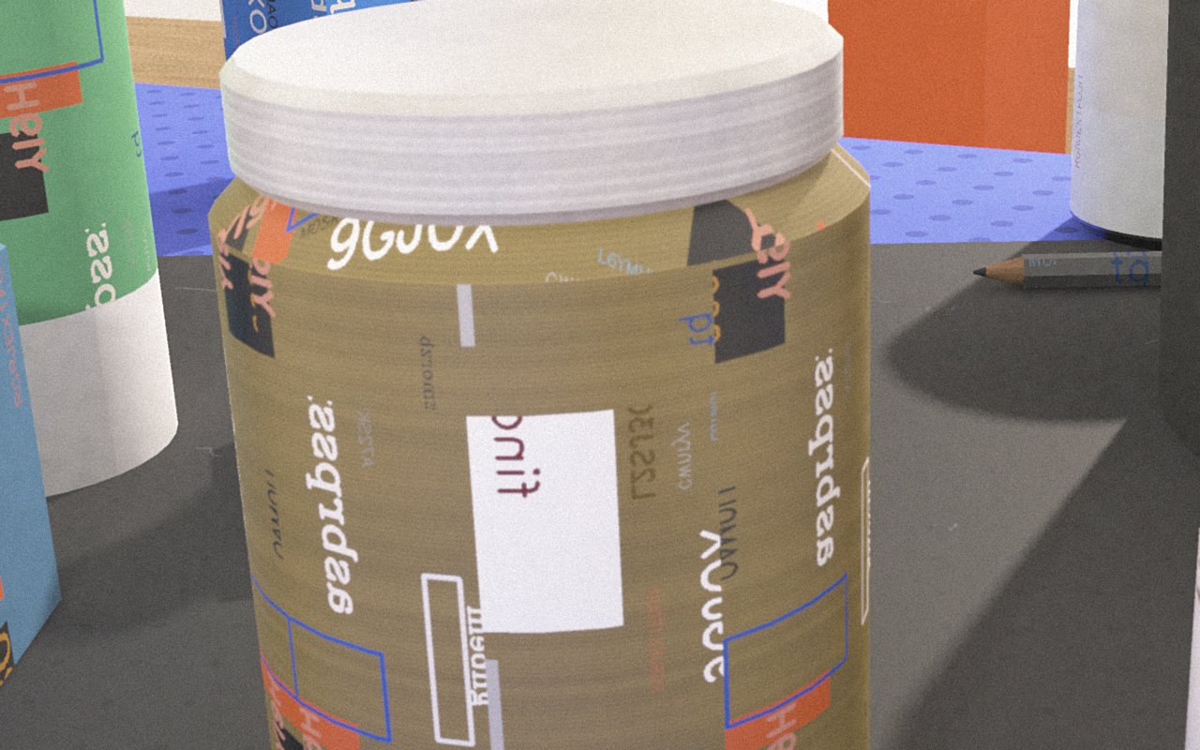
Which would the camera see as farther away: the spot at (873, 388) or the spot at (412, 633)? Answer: the spot at (873, 388)
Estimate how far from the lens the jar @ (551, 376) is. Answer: approx. 21.2 cm
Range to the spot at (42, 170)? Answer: approx. 40.4 cm
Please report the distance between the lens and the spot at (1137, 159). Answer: approx. 55.4 cm
